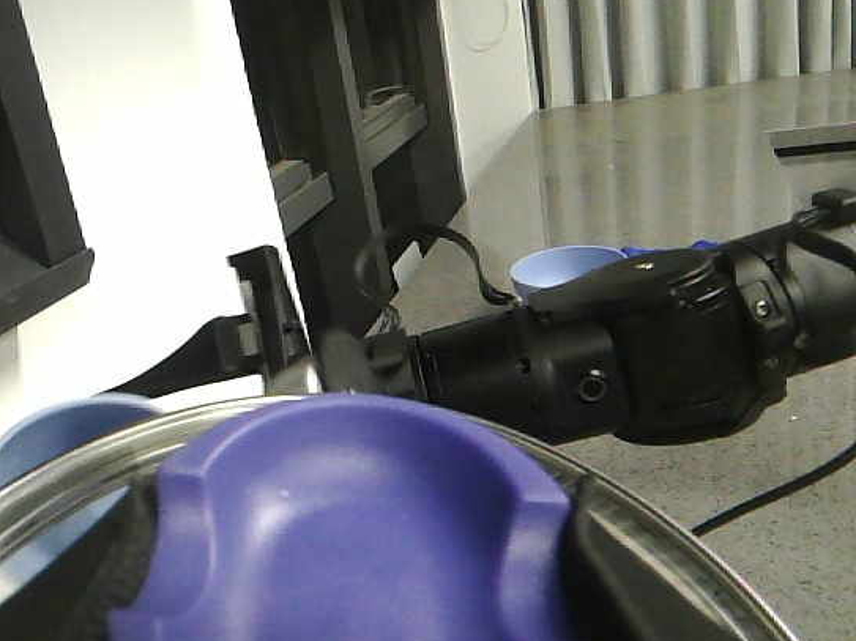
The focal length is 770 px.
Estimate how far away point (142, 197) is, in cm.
64.3
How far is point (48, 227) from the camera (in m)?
0.46
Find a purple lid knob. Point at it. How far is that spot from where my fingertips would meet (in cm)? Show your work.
Where the fingertips would meet: pixel (349, 535), depth ≈ 11.6 cm
Purple lid knob: pixel (357, 558), depth ≈ 9.7 cm
Forward = object depth - fingertip depth = 9.7 - 11.6 = -1.9 cm
Right of the fingertips ≈ 0.1 cm
Down from the fingertips ≈ -0.3 cm
Total distance = √(forward² + right² + down²) = √((-1.9)² + 0.1² + (-0.3)²) = 1.9 cm
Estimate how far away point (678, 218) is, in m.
1.36
